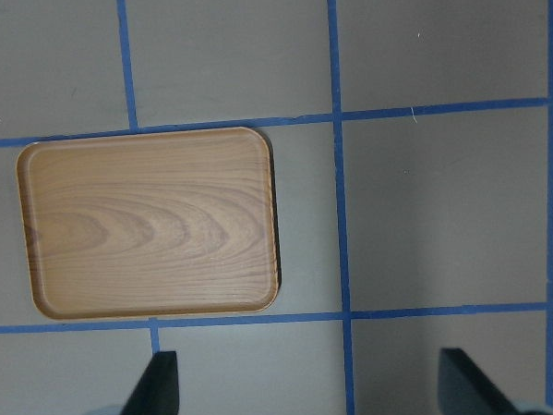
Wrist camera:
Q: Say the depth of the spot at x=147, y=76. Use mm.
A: about 506 mm
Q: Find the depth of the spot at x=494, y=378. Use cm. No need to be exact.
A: about 53 cm
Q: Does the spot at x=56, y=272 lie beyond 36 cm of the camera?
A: yes
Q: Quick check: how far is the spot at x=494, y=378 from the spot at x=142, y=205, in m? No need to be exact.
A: about 0.48 m
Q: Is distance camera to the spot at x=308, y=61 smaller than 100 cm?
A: yes
